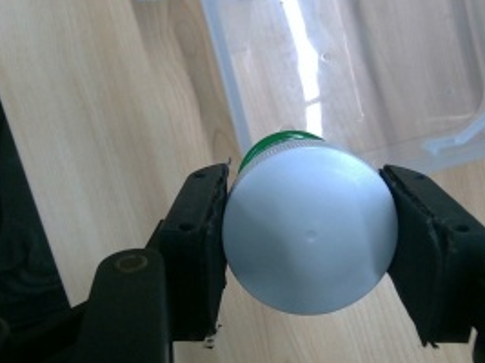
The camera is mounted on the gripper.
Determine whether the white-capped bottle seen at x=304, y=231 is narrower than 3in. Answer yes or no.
Yes.

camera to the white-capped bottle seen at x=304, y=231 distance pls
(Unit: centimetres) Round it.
9

